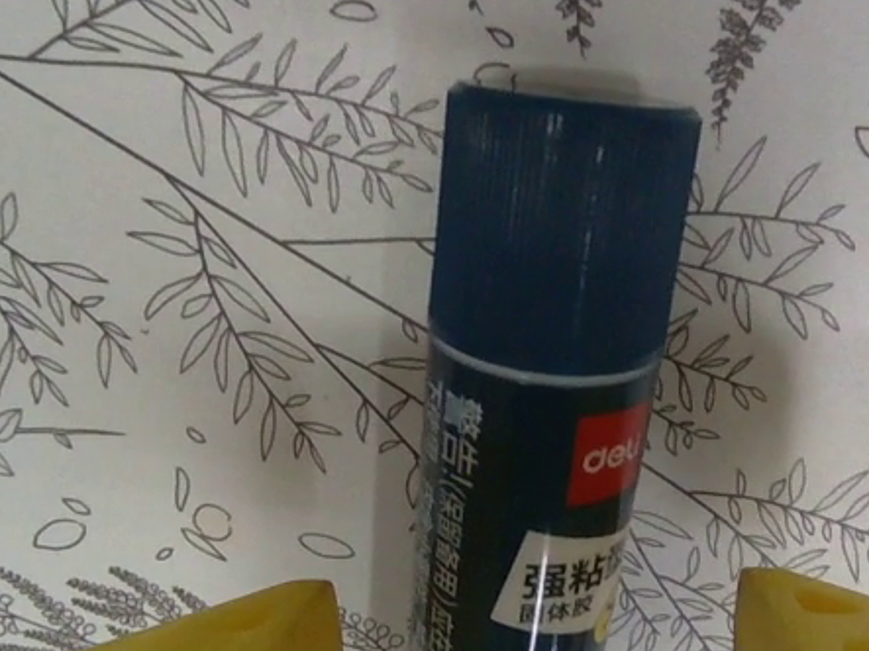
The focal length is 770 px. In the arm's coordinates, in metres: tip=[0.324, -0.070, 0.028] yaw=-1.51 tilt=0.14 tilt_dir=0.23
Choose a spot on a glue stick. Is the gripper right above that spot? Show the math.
Glue stick: at (560, 312)
Where the gripper would land: (531, 612)
Error right in the image ≈ 0.004 m
Error up in the image ≈ 0.042 m
Image right, in the arm's axes = (cos(yaw), sin(yaw)) = (cos(-1.51), sin(-1.51)) = (0.061, -0.998)
Image up, in the arm's axes = (-sin(yaw), cos(yaw)) = (0.998, 0.061)
Move = error right × image right + error up × image up = 0.004 × (0.061, -0.998) + 0.042 × (0.998, 0.061) = (0.042, -0.001) m
New position = tip + move = (0.324, -0.070) + (0.042, -0.001) = (0.366, -0.071) m
Distance to move = √(0.042² + (-0.001)²) = 0.042 m
Lined up (within 0.02 m)? 0.042 ≥ 0.02, so no
